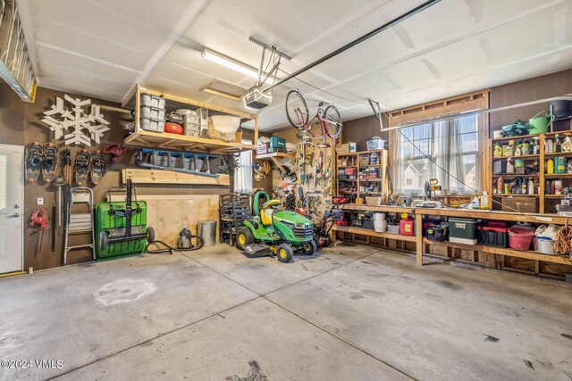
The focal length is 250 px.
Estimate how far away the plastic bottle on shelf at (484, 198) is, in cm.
437.3
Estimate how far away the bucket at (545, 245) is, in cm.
349.6
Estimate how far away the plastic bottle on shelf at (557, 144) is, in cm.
379.7
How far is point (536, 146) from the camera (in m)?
3.939
